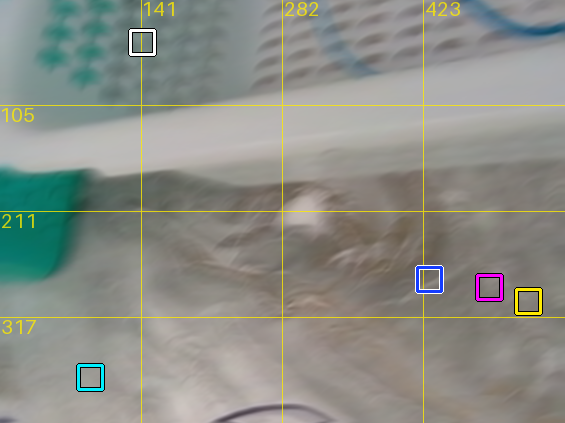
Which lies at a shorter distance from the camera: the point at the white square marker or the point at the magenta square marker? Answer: The point at the magenta square marker.
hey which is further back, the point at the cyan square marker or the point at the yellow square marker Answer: The point at the cyan square marker.
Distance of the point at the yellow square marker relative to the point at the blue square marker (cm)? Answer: 3.2 cm.
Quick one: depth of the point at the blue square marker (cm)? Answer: 23.8 cm.
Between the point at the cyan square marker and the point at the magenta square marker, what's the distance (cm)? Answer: 17.0 cm.
